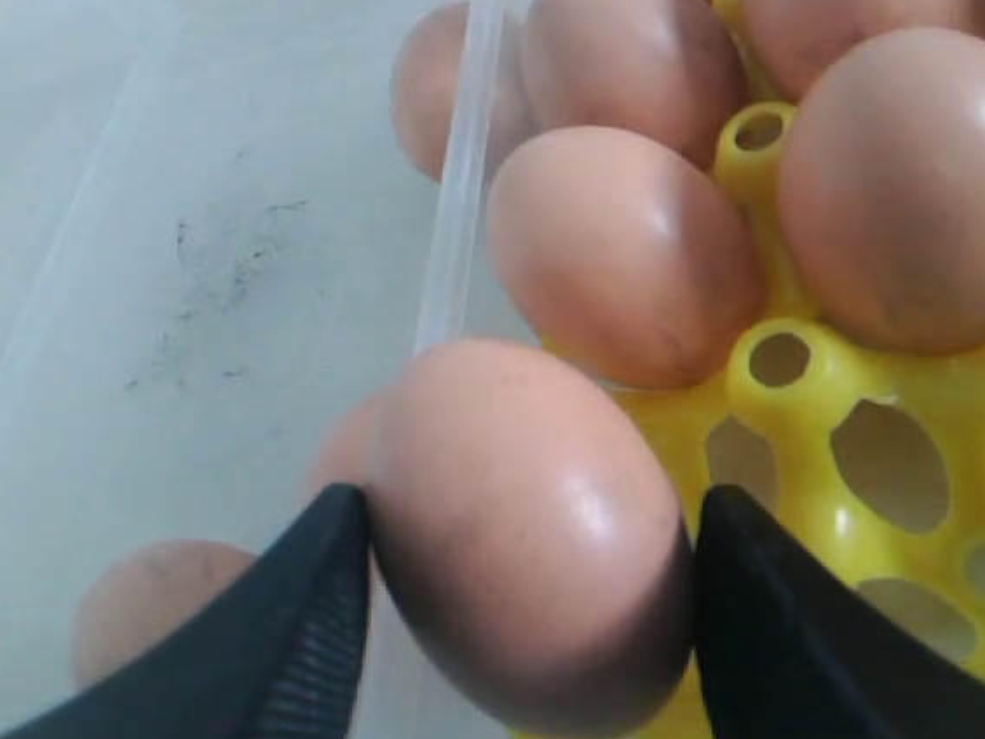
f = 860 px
What's the distance between the gripper's fingertips and the brown egg near <536, 556>?
=> 0.022 metres
